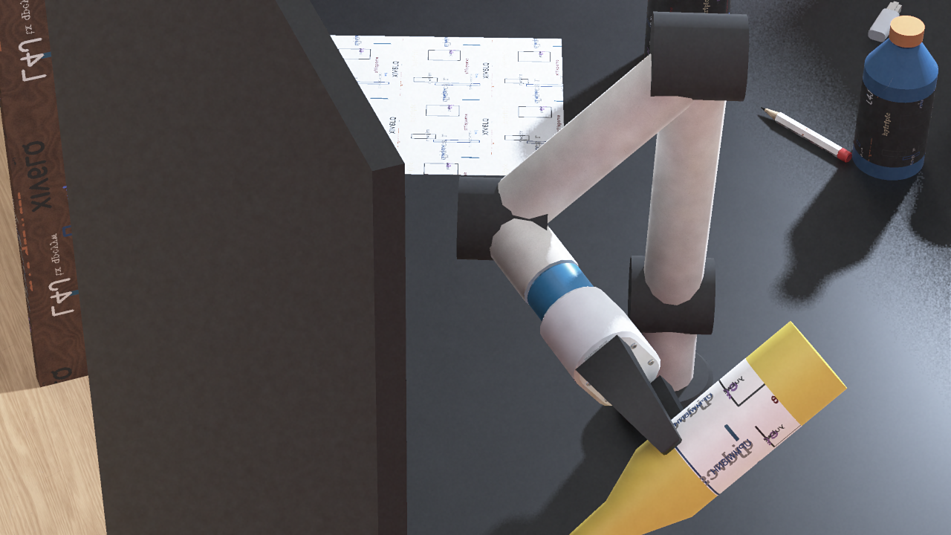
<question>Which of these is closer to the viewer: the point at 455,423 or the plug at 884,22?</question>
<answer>point at 455,423</answer>
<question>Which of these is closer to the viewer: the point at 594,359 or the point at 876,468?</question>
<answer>point at 594,359</answer>
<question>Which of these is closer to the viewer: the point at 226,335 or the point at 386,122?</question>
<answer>point at 226,335</answer>
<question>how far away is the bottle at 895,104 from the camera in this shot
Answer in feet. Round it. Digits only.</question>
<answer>8</answer>
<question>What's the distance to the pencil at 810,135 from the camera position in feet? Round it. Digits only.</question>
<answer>8</answer>
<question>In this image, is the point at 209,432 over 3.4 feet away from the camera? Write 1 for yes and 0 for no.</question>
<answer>1</answer>
